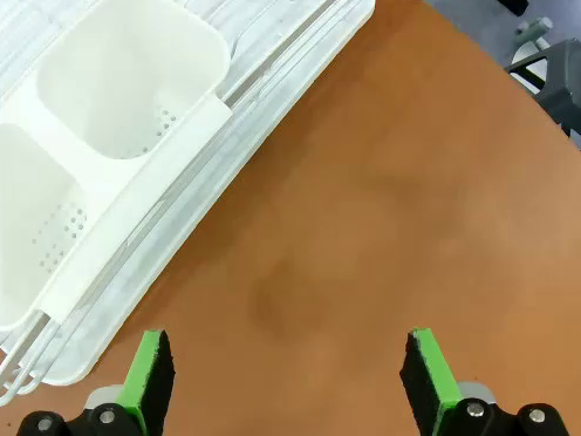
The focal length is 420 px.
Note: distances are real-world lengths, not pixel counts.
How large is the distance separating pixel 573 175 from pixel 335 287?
0.905 ft

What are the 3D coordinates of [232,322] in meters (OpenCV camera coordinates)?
(-0.042, 0.074, 0.295)

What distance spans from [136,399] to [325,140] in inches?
9.90

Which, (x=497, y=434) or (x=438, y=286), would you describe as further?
(x=438, y=286)

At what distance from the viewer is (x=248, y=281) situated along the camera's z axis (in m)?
0.301

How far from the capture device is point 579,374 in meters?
0.336

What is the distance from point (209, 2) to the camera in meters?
0.326

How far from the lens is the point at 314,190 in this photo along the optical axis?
0.317 metres

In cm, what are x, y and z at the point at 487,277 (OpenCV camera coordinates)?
(16.7, 4.9, 33.1)

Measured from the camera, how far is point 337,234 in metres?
0.315

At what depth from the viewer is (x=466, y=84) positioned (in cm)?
35.2

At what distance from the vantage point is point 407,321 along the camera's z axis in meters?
0.315

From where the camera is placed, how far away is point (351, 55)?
0.338 metres

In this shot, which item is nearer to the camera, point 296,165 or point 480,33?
point 296,165

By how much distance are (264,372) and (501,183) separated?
257 mm

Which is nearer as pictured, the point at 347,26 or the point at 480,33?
the point at 347,26

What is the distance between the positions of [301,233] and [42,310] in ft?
0.630
